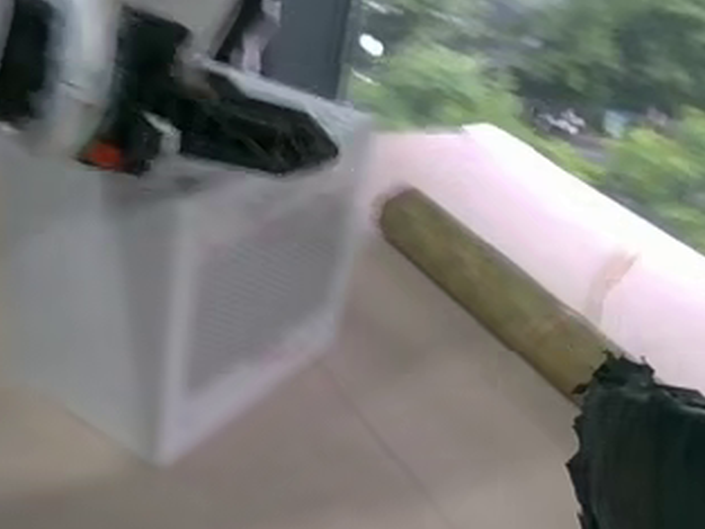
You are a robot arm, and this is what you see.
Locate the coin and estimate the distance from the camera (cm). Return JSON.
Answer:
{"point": null, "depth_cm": null}
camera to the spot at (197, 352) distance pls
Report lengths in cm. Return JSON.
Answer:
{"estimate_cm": 41.0}
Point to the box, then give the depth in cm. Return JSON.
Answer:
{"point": [163, 307], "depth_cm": 37.8}
